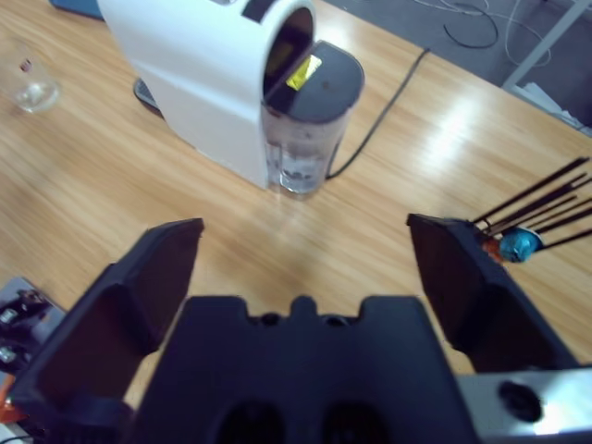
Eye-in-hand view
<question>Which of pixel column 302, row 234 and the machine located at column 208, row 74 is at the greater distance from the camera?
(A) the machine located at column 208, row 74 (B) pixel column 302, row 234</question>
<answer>(B) pixel column 302, row 234</answer>
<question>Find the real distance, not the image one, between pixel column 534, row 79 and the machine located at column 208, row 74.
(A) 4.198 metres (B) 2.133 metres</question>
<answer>(B) 2.133 metres</answer>
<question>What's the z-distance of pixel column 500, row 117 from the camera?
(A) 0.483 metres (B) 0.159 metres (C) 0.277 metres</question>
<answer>(A) 0.483 metres</answer>
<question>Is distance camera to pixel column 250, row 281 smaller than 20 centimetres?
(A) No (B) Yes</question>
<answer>(A) No</answer>
